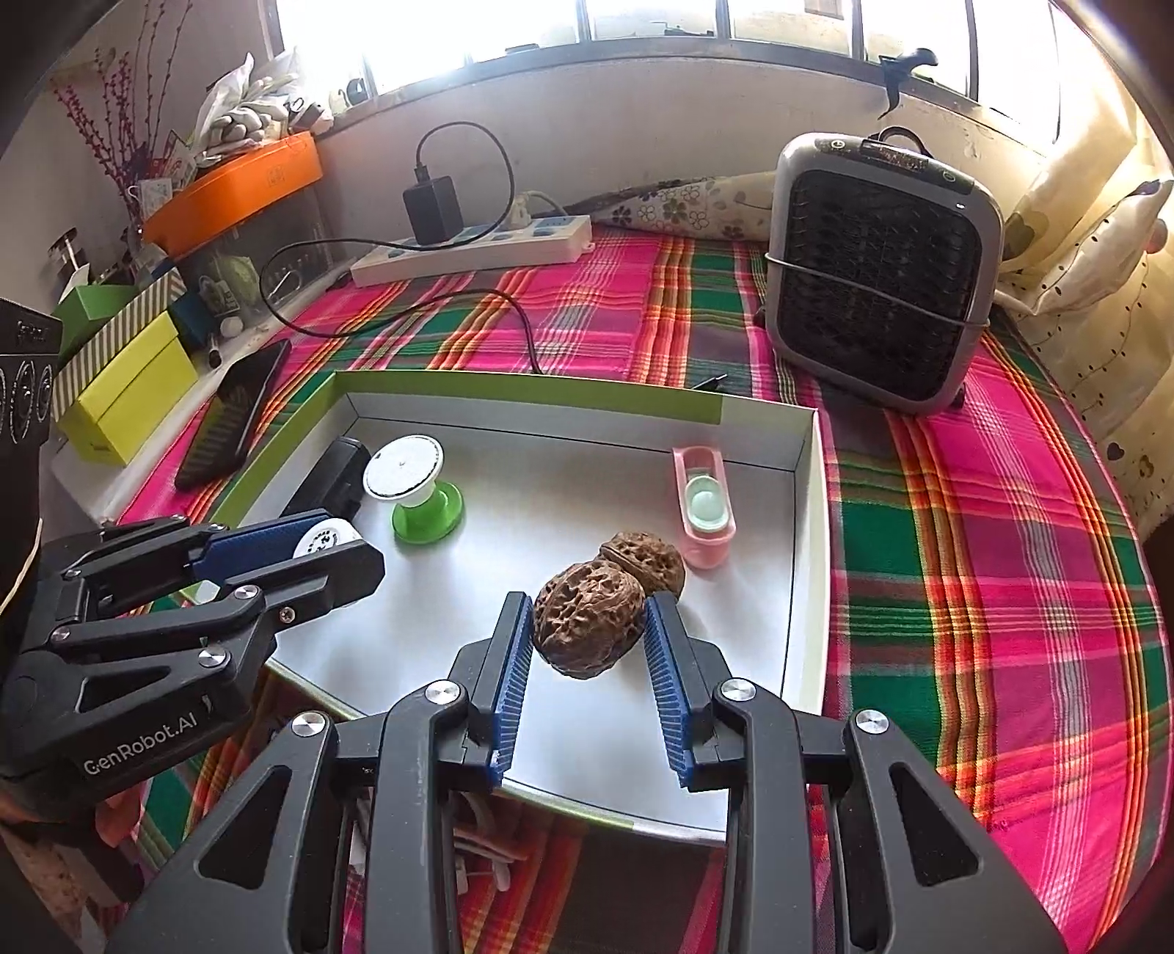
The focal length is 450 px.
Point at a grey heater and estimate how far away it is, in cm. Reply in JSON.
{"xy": [886, 243], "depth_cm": 14.4}
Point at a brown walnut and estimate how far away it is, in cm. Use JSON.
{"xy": [588, 614], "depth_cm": 10.3}
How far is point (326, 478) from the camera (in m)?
0.176
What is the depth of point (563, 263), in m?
0.362
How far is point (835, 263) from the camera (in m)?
0.167
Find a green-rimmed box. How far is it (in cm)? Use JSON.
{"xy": [556, 465], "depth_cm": 19.7}
